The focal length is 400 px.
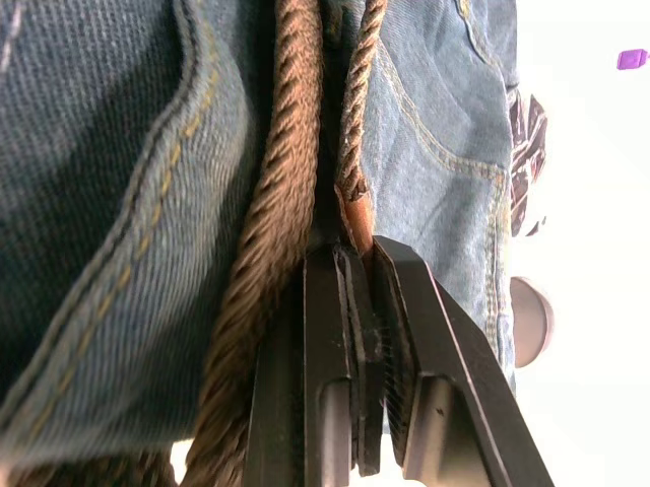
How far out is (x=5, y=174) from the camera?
0.191ft

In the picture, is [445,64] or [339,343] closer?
[339,343]

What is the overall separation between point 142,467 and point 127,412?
0.044ft

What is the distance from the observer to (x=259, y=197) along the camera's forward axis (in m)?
0.069

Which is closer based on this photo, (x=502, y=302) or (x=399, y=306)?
(x=399, y=306)

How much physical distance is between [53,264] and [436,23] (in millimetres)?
209

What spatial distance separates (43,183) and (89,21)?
1.08 inches

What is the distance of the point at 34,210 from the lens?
6.0 cm

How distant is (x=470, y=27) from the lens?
233 mm

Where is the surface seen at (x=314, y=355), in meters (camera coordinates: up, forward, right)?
(-0.017, 0.057, -0.002)

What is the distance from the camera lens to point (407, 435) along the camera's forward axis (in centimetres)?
6.2

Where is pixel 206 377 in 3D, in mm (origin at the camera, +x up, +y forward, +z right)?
(-22, 62, -19)

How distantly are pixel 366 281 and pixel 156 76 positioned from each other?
51mm

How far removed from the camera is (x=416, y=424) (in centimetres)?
6.1

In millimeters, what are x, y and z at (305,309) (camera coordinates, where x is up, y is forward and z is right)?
(-11, 64, -3)

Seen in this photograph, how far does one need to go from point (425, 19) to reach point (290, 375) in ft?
0.636

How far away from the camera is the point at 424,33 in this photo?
195 mm

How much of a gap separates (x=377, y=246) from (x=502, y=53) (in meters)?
0.264

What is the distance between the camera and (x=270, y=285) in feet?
0.224

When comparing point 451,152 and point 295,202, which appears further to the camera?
point 451,152

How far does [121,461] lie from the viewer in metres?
0.062
